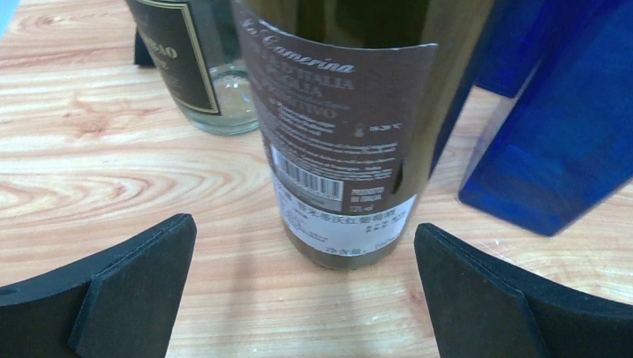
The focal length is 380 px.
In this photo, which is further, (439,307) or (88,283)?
(439,307)

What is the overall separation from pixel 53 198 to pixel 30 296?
21.5cm

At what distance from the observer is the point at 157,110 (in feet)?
0.924

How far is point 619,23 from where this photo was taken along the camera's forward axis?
0.121 meters

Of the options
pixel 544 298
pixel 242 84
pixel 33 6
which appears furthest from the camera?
pixel 33 6

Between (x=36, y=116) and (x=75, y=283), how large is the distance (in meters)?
0.268

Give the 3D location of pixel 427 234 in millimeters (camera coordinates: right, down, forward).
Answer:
(40, 20, 139)

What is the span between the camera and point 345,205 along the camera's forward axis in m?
0.137

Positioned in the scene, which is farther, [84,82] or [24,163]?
[84,82]

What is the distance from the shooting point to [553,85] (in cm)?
14.8

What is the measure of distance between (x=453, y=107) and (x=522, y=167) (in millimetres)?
102

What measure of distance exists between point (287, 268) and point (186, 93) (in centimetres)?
12.0

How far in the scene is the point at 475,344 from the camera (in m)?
0.098

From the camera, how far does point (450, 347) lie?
115mm

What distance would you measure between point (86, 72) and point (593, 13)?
13.06 inches

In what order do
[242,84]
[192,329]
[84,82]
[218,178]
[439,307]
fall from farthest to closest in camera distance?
[84,82] → [218,178] → [242,84] → [192,329] → [439,307]

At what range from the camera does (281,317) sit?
0.205m

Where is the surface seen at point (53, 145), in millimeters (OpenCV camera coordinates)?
(-190, -25, 267)

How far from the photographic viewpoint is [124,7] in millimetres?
344

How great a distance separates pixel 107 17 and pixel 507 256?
1.228 feet

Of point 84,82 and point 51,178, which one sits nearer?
point 51,178

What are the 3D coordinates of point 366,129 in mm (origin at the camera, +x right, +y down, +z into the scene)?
(13, -13, 100)

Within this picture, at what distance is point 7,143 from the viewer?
269 millimetres
